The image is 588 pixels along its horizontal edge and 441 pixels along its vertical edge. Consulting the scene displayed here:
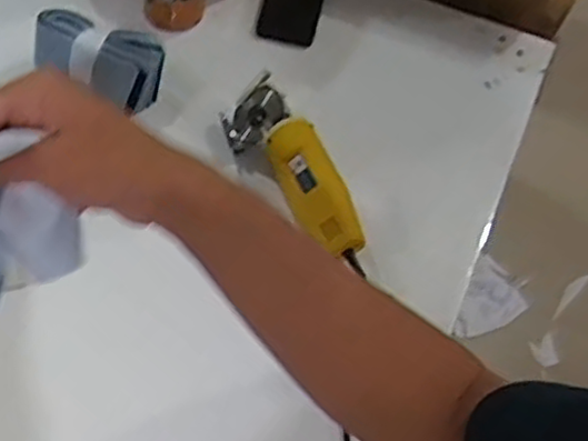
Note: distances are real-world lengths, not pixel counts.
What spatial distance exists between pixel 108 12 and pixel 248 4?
19.4 centimetres

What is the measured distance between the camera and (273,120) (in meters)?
0.854

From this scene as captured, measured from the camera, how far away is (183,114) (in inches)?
35.19

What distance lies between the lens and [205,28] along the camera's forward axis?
1008 mm

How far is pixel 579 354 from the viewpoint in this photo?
5.461 feet

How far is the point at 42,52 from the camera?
2.910ft

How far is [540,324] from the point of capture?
174.9 cm

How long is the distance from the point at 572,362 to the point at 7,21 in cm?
134.4

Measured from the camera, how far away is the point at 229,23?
1016mm

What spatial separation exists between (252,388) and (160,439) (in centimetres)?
10.0

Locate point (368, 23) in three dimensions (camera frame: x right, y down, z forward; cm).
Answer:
(9.4, -26.3, 105.8)

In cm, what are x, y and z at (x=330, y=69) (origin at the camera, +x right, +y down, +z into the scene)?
(4.5, -20.6, 106.8)

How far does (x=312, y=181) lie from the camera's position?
81.0 cm

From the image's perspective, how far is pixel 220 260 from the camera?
0.424 m

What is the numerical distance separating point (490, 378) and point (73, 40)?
656 millimetres

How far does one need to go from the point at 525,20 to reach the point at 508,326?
0.769 meters

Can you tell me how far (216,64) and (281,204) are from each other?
24.9 cm

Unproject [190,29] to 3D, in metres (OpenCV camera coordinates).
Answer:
(-0.142, -0.252, 0.998)
